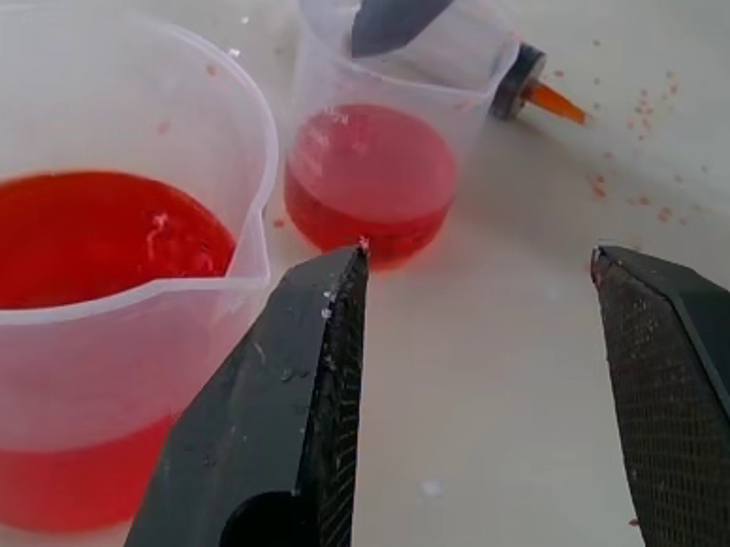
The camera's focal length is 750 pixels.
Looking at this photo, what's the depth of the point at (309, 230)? 27.7 cm
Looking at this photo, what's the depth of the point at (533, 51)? 32.8 cm
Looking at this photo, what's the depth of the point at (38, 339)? 13.7 cm
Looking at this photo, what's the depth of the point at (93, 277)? 20.6 cm
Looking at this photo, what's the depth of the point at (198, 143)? 20.0 cm
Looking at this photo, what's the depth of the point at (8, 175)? 20.8 cm
